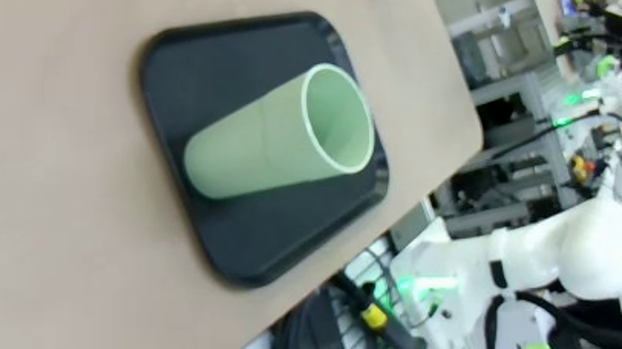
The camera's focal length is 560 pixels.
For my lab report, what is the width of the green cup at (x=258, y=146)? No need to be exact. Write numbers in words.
Seven centimetres

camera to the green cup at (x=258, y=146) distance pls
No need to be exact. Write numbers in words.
Forty-three centimetres

